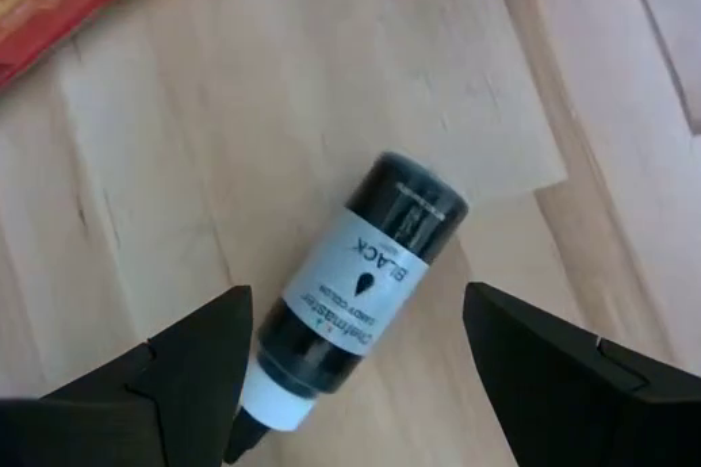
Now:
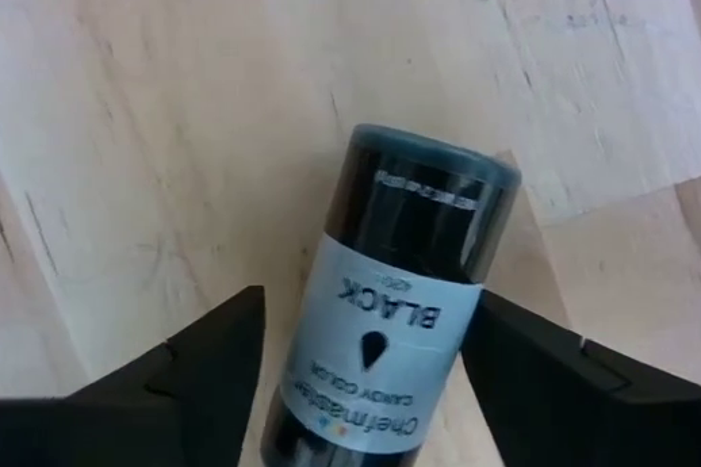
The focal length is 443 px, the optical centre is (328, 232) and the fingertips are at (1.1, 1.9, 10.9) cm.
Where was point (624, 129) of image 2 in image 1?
[502, 155]
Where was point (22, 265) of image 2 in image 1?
[94, 241]
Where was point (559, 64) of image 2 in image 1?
[462, 116]
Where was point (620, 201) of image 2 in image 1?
[501, 199]
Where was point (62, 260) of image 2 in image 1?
[125, 237]
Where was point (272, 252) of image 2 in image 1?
[277, 231]
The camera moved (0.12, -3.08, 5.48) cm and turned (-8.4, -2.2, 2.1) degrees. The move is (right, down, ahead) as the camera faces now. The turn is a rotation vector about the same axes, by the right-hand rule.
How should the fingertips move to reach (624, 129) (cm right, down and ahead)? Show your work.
Same point in image 1: (502, 155)
Lens distortion: small
With the camera's turn undone = (502, 155) rotated by (8.4, 2.2, -2.1) degrees = (525, 77)
Disparity in x = 525 - 624 = -99 px
Pixels from centre = 525 - 328 = 197 px
Depth = (focal length * move right - pixels from centre * move ahead) / disparity = (443 * 0.12 - 197 * 5.48) / (-99) = (53.16 - 1079.56) / (-99) = -1026.4 / (-99) = 10.4 cm
Right of the camera = (x - centre x) * depth / focal length = (624 - 328) * 10.4 / 443 = 6.9 cm
Down from the camera = (y - centre y) * depth / focal length = (129 - 232) * 10.4 / 443 = -2.4 cm
Offset = (right, down, depth) - fingertips = (6.9, -2.4, 10.4) - (1.1, 1.9, 10.9) = (5.8, -4.3, -0.5) cm
Would the fingertips close on that exact spot? no
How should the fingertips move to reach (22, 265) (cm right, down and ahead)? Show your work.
Same point in image 1: (94, 241)
Lens distortion: small
With the camera's turn undone = (94, 241) rotated by (8.4, 2.2, -2.1) degrees = (113, 184)
Disparity in x = 113 - 22 = 91 px
Pixels from centre = 113 - 328 = -215 px
Depth = (focal length * move right - pixels from centre * move ahead) / disparity = (443 * 0.12 - (-215) * 5.48) / 91 = (53.16 - (-1178.2)) / 91 = 1231.36 / 91 = 13.5 cm
Right of the camera ≈ -9.5 cm
Down from the camera ≈ 1.0 cm
Offset = (right, down, depth) - fingertips = (-9.5, 1.0, 13.5) - (1.1, 1.9, 10.9) = (-10.6, -0.9, 2.6) cm
Would the fingertips close on that exact spot? no
